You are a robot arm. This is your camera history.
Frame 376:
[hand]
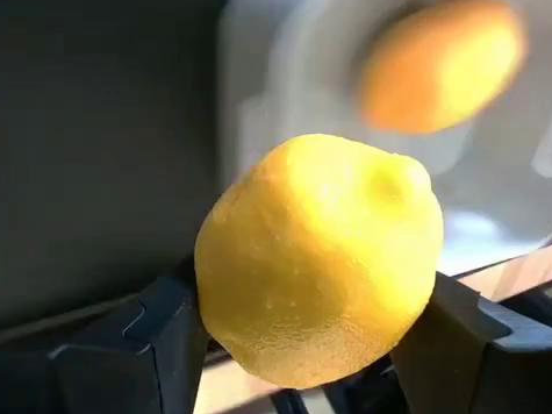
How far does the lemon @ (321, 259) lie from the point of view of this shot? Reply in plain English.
From the viewpoint of this photo, the lemon @ (321, 259) is 69 millimetres away.
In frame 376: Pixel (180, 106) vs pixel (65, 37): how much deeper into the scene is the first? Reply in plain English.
The front-to-back separation from pixel (65, 37) back to pixel (180, 106) is 37 millimetres.
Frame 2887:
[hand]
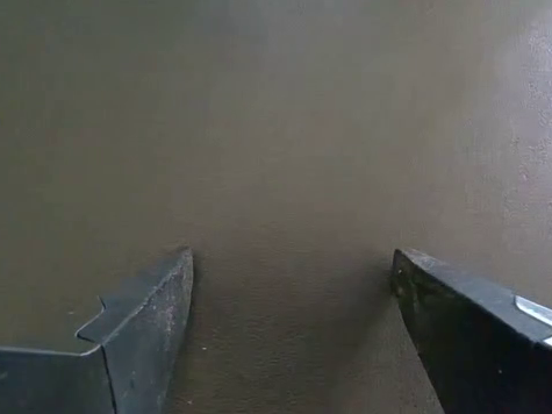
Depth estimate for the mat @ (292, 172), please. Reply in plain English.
The picture puts the mat @ (292, 172) at a depth of 115 millimetres.
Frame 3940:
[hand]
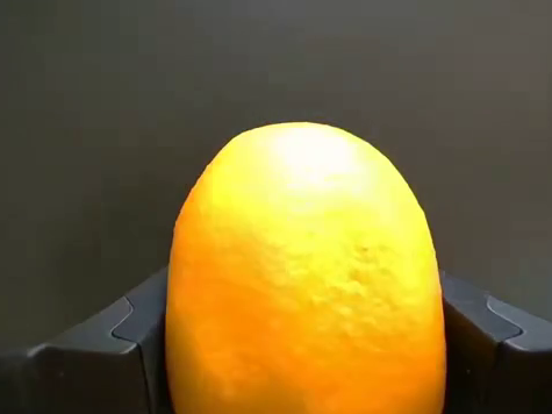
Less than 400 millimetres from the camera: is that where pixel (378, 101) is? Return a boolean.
true
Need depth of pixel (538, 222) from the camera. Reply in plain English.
Pixel (538, 222) lies at roughly 258 millimetres from the camera.
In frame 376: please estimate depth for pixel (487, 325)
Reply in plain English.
The camera sees pixel (487, 325) at a depth of 64 millimetres.
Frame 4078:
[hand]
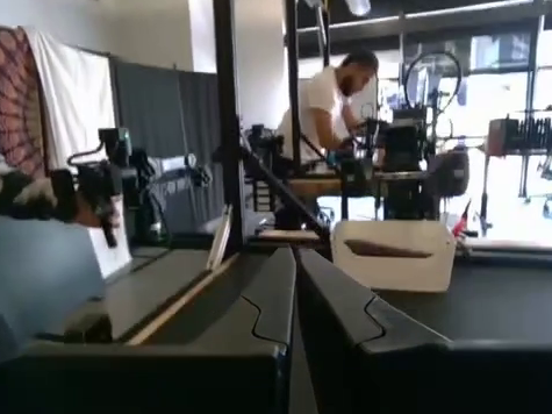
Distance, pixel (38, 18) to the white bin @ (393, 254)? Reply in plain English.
The real-world distance between pixel (38, 18) and the white bin @ (393, 254) is approximately 2338 millimetres.
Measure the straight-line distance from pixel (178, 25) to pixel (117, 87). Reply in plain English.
In the real scene, pixel (178, 25) and pixel (117, 87) are separated by 795 millimetres, point to point.
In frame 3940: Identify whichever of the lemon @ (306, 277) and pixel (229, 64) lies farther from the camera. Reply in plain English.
Of the lemon @ (306, 277) and pixel (229, 64), the more distant from the viewpoint is pixel (229, 64).
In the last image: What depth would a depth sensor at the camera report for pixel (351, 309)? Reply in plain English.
The camera sees pixel (351, 309) at a depth of 69 millimetres.
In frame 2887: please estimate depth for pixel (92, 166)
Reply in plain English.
Relative to the camera, pixel (92, 166) sits at a depth of 111 millimetres.
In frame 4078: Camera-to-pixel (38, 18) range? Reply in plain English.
Along the camera's viewing axis, pixel (38, 18) is 2042 millimetres out.
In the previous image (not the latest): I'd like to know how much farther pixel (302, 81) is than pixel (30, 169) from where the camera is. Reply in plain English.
Pixel (302, 81) is more remote from the camera than pixel (30, 169) by 35 millimetres.
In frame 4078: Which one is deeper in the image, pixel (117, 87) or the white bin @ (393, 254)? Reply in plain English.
Of the white bin @ (393, 254) and pixel (117, 87), the one farther from the camera is pixel (117, 87).
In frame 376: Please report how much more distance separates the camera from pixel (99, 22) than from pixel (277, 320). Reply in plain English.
From the camera, pixel (99, 22) is more distant than pixel (277, 320) by 91 millimetres.
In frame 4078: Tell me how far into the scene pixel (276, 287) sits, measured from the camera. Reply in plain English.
The distance between the lens and pixel (276, 287) is 79 millimetres.
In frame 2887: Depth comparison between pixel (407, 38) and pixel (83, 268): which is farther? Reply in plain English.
Checking pixel (407, 38) against pixel (83, 268), the farther from the camera turns out to be pixel (407, 38).
